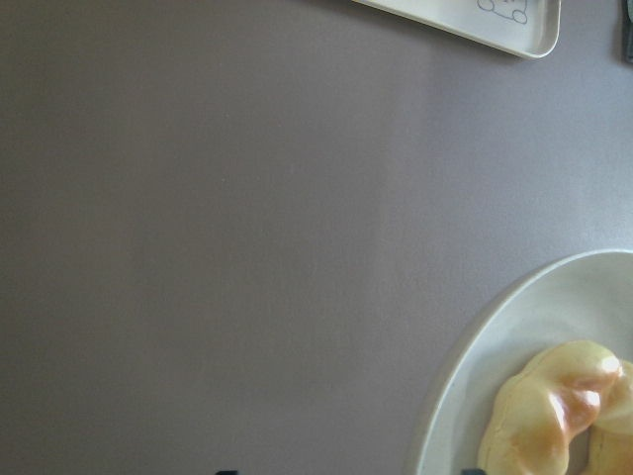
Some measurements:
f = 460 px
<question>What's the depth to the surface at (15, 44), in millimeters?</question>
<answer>Looks like 277 millimeters.</answer>
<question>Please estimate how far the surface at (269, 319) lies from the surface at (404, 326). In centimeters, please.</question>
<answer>Around 11.5 centimeters, point to point.</answer>
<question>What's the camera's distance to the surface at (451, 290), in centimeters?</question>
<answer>I'd say 39.9 centimeters.</answer>
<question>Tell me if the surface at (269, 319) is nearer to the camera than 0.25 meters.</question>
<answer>No</answer>
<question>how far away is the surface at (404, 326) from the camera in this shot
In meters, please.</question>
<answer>0.381 meters or so.</answer>
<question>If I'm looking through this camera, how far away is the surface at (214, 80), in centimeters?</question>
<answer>Maybe 32.1 centimeters.</answer>
